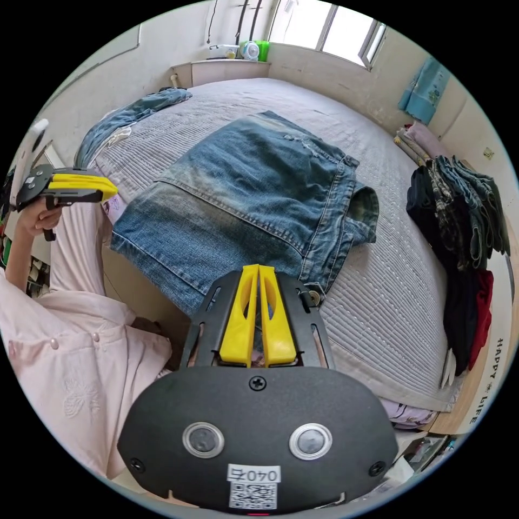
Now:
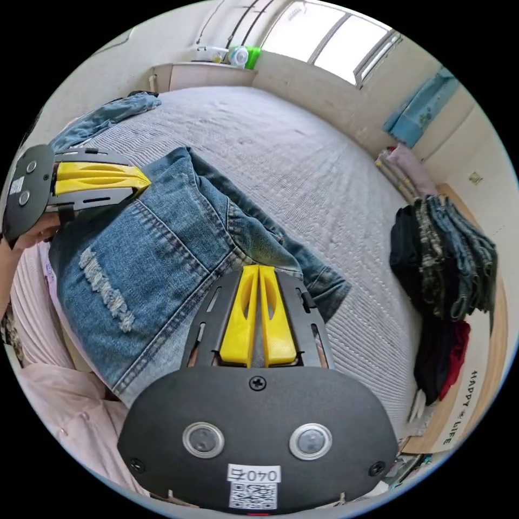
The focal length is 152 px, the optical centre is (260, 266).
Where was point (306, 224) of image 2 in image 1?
hidden
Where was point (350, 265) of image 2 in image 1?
hidden
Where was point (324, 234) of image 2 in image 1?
hidden
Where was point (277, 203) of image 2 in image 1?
hidden
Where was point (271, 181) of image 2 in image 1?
hidden
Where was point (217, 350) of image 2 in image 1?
on the gripper
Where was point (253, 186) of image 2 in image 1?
hidden
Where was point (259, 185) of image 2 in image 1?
hidden
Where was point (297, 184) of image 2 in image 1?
hidden
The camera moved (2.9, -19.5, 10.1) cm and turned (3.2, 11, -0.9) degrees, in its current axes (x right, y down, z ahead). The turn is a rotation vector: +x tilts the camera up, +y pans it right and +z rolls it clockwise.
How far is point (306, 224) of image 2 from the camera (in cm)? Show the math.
In image 1: hidden, so can't triangulate
Depth by eye ≈ 29.0 cm
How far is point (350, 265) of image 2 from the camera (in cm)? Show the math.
In image 1: hidden, so can't triangulate
Depth by eye ≈ 29.0 cm
